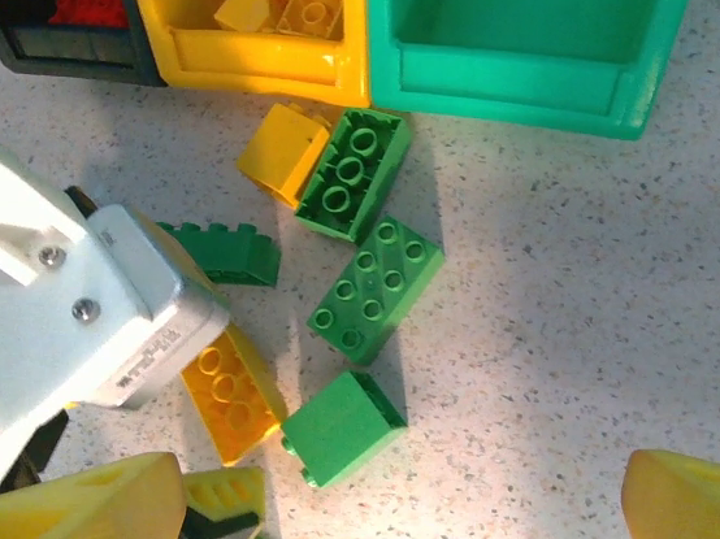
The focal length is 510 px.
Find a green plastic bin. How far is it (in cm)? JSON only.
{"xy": [494, 38], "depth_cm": 26.1}
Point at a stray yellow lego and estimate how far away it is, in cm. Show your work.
Pixel: (281, 155)
Edge pixels: (264, 190), (302, 110)
Span in pixels = sqrt((302 - 264)^2 + (190 - 110)^2) = 89 px
Real span ≈ 4.3 cm
Distance = focal length * real span / span in pixels = 510 * 4.3 / 89 = 24.6 cm
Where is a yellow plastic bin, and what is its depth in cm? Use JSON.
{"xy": [198, 53], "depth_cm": 25.7}
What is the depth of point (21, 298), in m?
0.121
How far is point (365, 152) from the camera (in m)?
0.245
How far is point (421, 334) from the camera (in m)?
0.240
